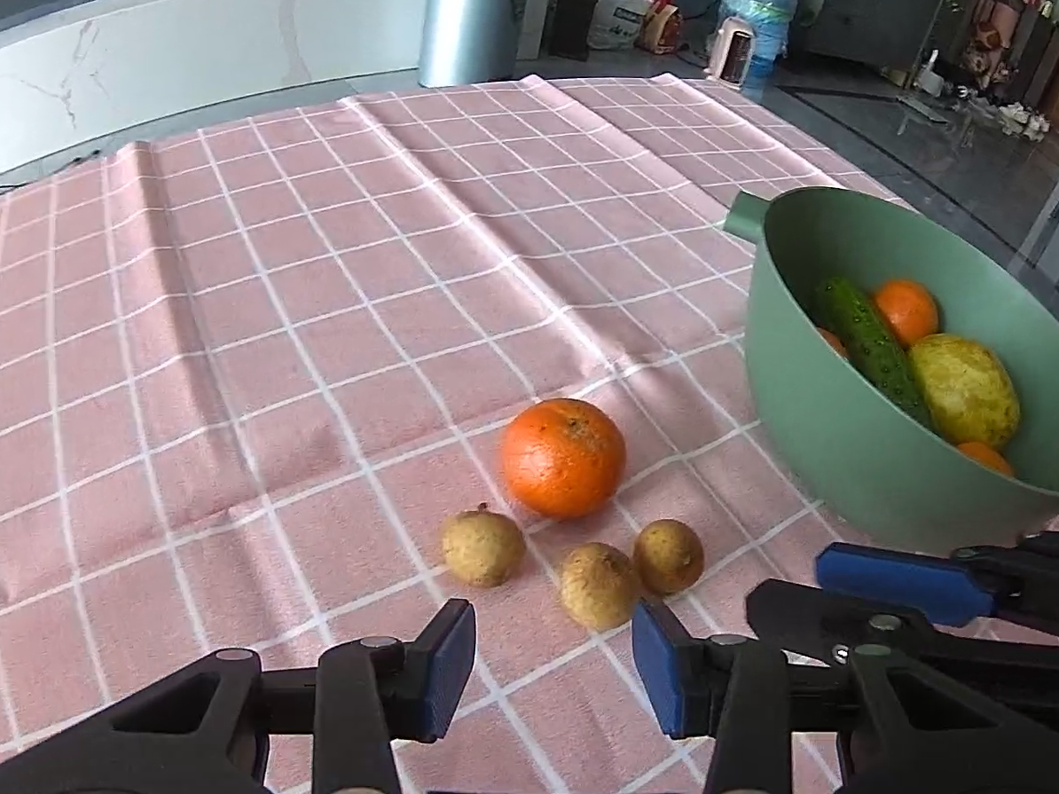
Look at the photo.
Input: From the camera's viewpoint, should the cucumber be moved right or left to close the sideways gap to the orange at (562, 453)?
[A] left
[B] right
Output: A
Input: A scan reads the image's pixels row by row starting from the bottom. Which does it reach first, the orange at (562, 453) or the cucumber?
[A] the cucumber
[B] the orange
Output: B
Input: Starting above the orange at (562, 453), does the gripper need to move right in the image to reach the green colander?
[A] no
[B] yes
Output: B
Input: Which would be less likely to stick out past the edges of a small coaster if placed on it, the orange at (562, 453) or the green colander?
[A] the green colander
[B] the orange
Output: B
